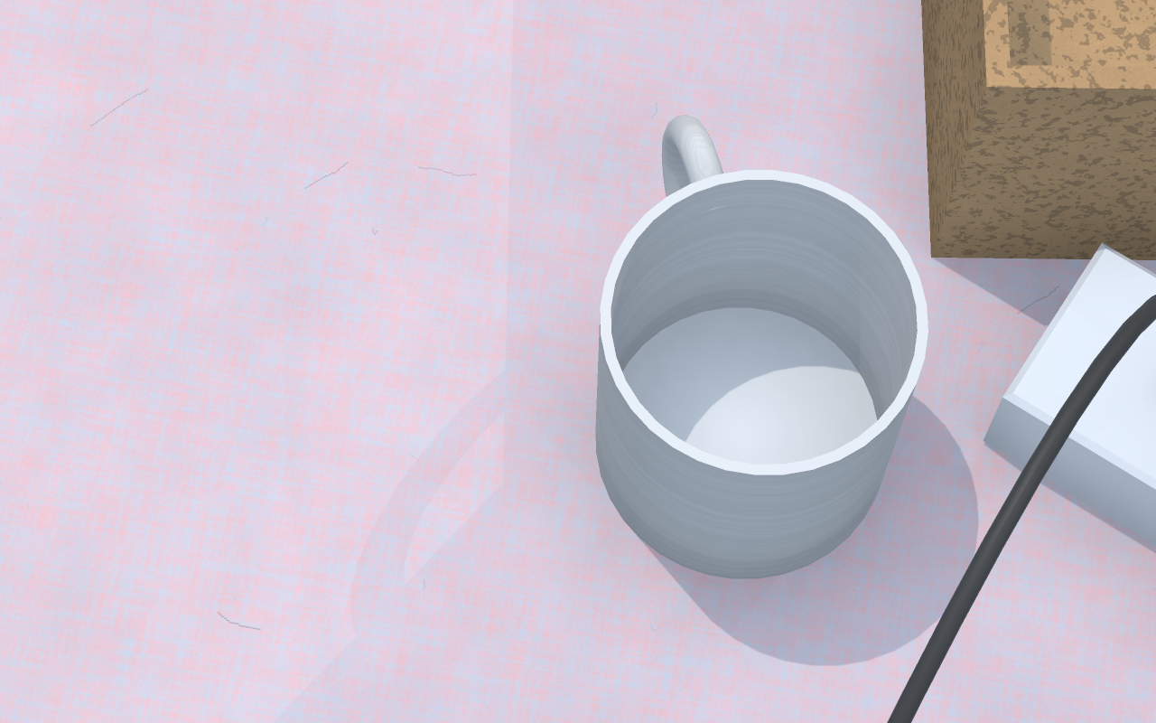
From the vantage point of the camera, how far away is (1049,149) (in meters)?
0.781

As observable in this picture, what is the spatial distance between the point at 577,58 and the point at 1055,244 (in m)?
0.165

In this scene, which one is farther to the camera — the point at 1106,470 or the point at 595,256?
the point at 595,256

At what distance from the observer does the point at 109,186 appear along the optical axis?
0.863 m

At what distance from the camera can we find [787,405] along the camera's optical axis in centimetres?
83.4

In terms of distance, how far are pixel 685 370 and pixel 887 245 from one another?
10.7 cm

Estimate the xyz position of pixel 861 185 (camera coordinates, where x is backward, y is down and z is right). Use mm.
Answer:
(-865, -56, 90)

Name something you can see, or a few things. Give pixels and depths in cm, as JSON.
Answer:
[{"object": "mug", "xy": [752, 364], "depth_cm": 83.9}]

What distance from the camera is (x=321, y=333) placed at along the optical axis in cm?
84.6

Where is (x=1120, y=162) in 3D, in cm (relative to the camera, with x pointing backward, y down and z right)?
(-78.9, -5.8, 15.8)

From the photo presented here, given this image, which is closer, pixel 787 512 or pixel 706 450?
pixel 787 512

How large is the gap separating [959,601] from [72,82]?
411mm

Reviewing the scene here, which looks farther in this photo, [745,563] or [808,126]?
[808,126]

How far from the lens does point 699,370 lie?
0.838 m

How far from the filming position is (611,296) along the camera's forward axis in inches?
29.27

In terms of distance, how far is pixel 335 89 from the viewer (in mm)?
876

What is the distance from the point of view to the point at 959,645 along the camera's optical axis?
0.812 meters

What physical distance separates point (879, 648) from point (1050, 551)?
0.061 metres
